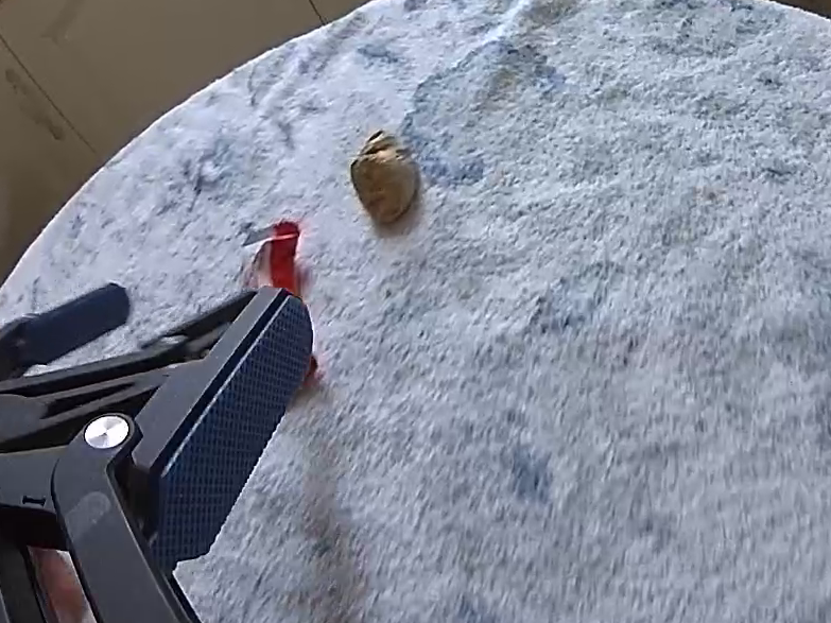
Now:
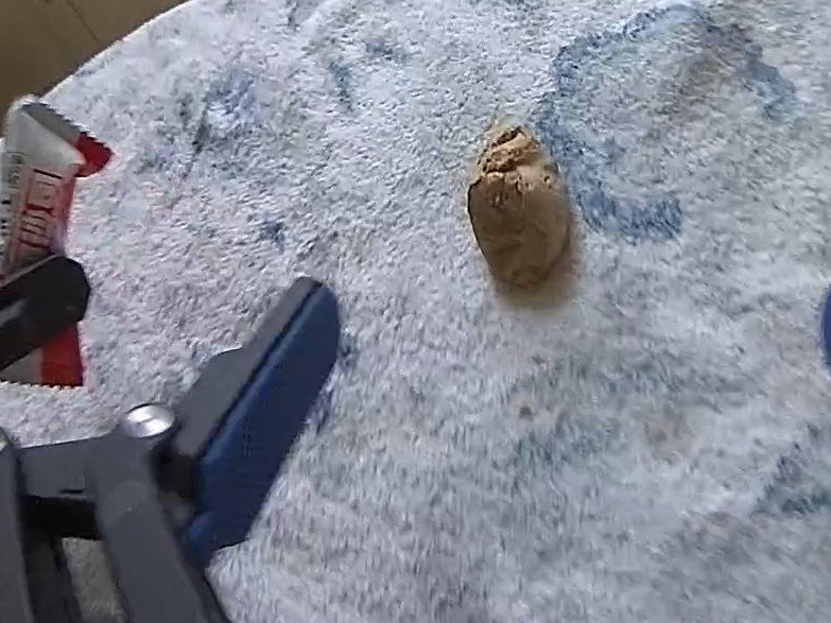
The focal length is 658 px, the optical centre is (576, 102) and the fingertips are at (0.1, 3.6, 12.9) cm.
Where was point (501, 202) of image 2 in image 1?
[368, 172]
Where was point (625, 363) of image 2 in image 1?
[446, 256]
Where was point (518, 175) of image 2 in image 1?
[377, 155]
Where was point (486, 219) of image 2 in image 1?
[362, 184]
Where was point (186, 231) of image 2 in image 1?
[193, 241]
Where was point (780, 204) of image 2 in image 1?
[547, 149]
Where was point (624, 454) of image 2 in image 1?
[444, 309]
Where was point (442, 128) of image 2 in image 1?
[345, 146]
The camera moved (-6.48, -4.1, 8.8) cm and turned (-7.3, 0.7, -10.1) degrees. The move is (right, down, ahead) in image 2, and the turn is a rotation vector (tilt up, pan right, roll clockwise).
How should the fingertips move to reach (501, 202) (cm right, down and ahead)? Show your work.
Match in image 1: (368, 172)
Lens distortion: small
Corrected for the turn = (368, 172) rotated by (7.3, -0.7, 10.1) degrees = (358, 50)
Shift in y = 50 - 202 = -152 px
Pixels from centre = 50 - 102 = -52 px
Depth = (focal length * move down - pixels from centre * move ahead) / shift = (658 * (-4.1) - (-52) * 8.8) / (-152) = (-2697.8 - (-457.6)) / (-152) = -2240.2 / (-152) = 14.7 cm
Right of the camera = (x - centre x) * depth / focal length = (501 - 576) * 14.7 / 658 = -1.7 cm
Down from the camera = (y - centre y) * depth / focal length = (202 - 102) * 14.7 / 658 = 2.2 cm
From the fingertips = (right, down, depth) - fingertips = (-1.7, 2.2, 14.7) - (0.1, 3.6, 12.9) = (-1.8, -1.4, 1.8) cm
Between the fingers? no
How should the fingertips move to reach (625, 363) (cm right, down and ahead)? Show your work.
Match in image 1: (446, 256)
Lens distortion: small
Corrected for the turn = (446, 256) rotated by (7.3, -0.7, 10.1) degrees = (423, 145)
Shift in y = 145 - 363 = -218 px
Pixels from centre = 145 - 102 = 43 px
Depth = (focal length * move down - pixels from centre * move ahead) / shift = (658 * (-4.1) - 43 * 8.8) / (-218) = (-2697.8 - 378.4) / (-218) = -3076.2 / (-218) = 14.1 cm
Right of the camera: about 1.1 cm
Down from the camera: about 5.9 cm
From the fingertips = (right, down, depth) - fingertips = (1.1, 5.9, 14.1) - (0.1, 3.6, 12.9) = (1.0, 2.3, 1.2) cm
Between the fingers? no
